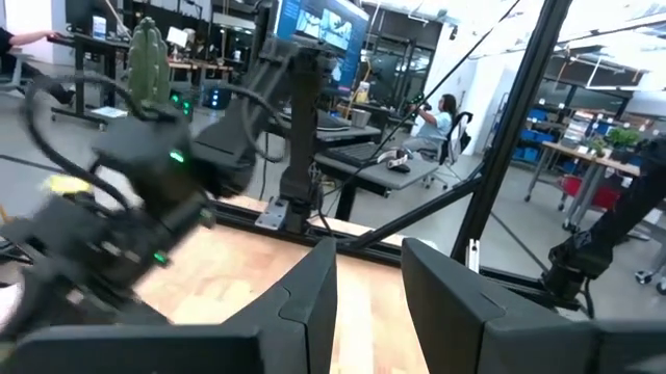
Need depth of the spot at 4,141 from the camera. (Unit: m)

2.88

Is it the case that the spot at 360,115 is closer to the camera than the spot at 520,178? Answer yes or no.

yes

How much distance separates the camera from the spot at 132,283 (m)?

0.29

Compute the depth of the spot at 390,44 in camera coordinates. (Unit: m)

5.11

